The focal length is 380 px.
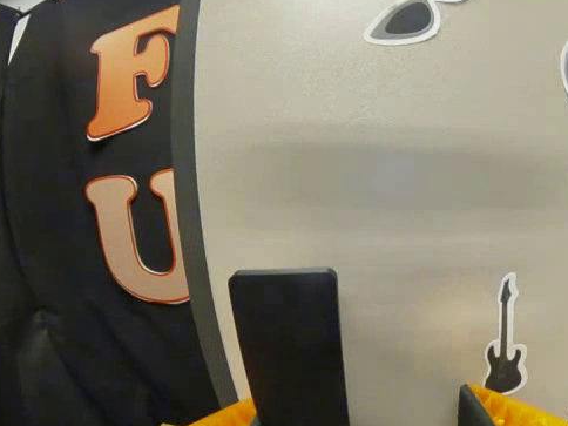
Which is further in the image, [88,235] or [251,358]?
[88,235]

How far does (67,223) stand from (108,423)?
55.2 cm

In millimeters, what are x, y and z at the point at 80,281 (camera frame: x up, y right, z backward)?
(-151, -439, -722)

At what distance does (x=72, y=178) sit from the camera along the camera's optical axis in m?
0.698

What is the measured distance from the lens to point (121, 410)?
2.471 feet

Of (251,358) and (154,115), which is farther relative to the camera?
(154,115)

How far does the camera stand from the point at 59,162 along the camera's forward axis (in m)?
0.707

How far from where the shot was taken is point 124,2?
651 mm

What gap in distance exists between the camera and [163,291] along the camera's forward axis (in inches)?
25.88

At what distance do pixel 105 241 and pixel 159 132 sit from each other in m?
0.257

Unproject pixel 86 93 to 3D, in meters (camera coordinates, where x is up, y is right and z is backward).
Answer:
(0.277, -0.416, -0.676)

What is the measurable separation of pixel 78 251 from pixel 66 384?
372mm

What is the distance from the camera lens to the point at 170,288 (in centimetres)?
65.1

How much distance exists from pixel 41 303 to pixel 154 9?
74.0 cm

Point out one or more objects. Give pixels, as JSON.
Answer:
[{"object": "shoe cabinet door", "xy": [499, 196]}, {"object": "black upright handle", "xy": [296, 385]}]

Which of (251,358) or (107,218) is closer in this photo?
(251,358)

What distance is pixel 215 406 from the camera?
0.678m

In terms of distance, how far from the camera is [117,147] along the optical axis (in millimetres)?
655
